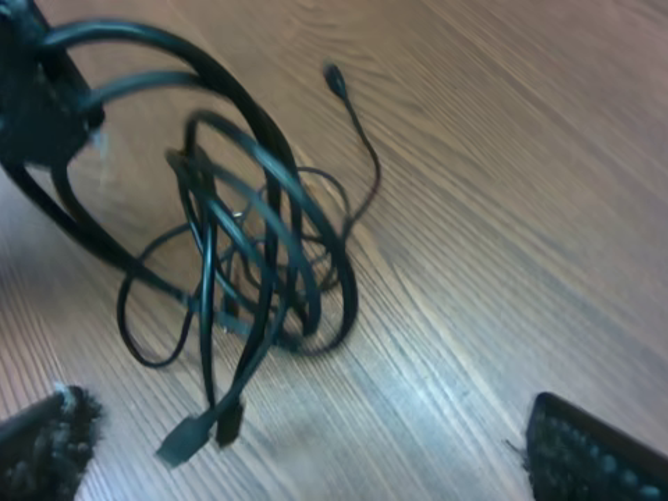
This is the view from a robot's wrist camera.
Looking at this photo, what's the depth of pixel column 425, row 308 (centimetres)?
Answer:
37.1 cm
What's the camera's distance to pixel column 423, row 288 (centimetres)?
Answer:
37.7 cm
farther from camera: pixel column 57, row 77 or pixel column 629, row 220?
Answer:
pixel column 629, row 220
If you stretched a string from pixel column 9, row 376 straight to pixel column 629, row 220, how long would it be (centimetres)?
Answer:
54.6 cm
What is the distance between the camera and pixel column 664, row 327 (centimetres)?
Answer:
35.0 cm
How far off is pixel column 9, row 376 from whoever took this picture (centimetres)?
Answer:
38.2 cm
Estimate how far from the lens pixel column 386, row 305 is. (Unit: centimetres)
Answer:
37.5 cm
